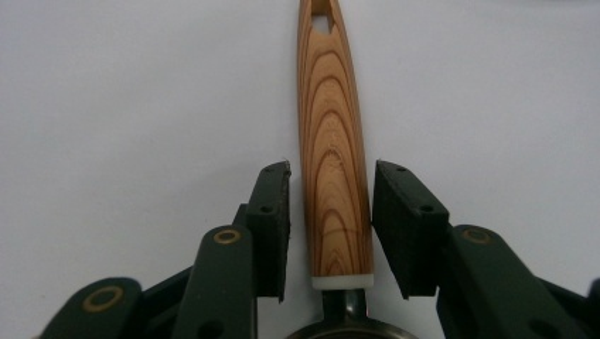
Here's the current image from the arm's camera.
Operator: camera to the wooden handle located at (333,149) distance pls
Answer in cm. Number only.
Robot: 9.1
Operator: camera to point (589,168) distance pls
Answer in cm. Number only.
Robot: 11.9
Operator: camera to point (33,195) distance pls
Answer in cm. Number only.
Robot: 11.8
